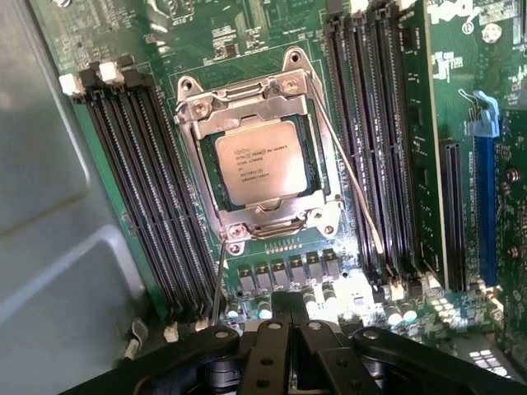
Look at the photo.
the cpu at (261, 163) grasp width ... 4.4 centimeters
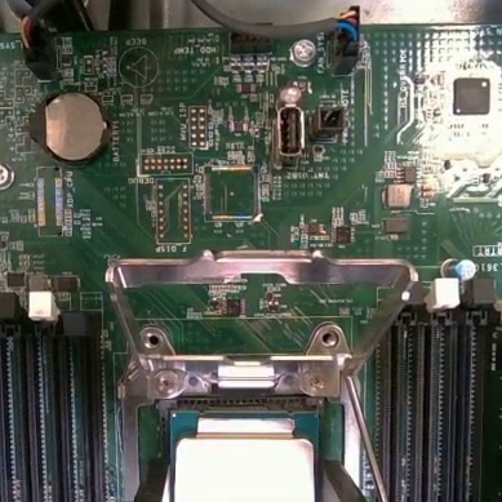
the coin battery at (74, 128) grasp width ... 2.3 centimeters
